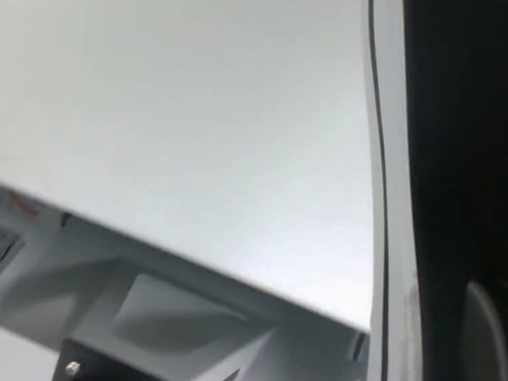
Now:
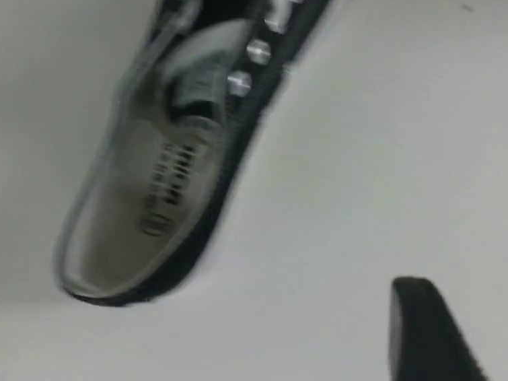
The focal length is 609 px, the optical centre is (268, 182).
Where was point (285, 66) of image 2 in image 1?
out of view
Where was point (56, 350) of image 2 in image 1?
[44, 130]
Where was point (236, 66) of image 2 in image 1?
out of view
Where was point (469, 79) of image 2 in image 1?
out of view
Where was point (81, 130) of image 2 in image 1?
out of view
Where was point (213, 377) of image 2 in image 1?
[209, 168]
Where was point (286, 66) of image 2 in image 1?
out of view
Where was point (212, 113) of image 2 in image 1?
out of view
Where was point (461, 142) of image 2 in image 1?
out of view
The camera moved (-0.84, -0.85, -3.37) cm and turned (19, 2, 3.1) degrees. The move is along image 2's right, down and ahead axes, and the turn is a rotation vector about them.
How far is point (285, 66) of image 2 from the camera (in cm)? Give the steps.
In image 1: out of view, so can't triangulate
Depth by eye ≈ 25.9 cm
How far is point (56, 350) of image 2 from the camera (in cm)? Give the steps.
In image 1: (44, 130)
Lens distortion: small
Corrected for the turn = (44, 130) rotated by (-19, -2, -3.1) degrees = (15, 349)
Parallax in x = 15 - 56 = -41 px
Pixels from centre = 15 - 268 = -253 px
Depth = (focal length * move right - pixels from centre * move ahead) / parallax = (609 * (-0.84) - (-253) * (-3.37)) / (-41) = (-511.56 - 852.61) / (-41) = -1364.17 / (-41) = 33.3 cm
